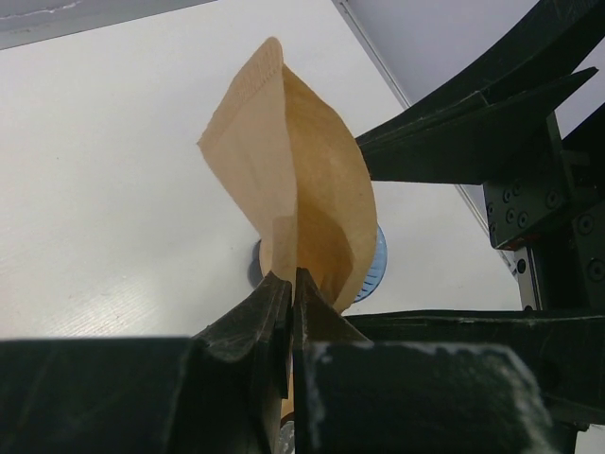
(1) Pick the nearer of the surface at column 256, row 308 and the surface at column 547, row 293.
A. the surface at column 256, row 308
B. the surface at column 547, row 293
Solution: A
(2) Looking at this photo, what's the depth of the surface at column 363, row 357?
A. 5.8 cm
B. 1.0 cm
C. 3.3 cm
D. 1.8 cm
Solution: C
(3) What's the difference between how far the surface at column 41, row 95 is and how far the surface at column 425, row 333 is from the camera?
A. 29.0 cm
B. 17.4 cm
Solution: A
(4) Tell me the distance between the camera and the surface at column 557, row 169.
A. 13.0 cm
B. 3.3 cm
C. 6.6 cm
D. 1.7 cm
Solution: A
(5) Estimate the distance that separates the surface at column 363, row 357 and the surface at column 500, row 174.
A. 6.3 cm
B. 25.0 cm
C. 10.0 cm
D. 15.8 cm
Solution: D
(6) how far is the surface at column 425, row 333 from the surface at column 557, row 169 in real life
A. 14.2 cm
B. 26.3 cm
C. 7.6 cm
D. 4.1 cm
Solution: C
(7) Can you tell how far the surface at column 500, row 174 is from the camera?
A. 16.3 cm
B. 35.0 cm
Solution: A
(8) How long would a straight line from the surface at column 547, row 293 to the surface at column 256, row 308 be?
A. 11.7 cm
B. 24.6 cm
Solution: A
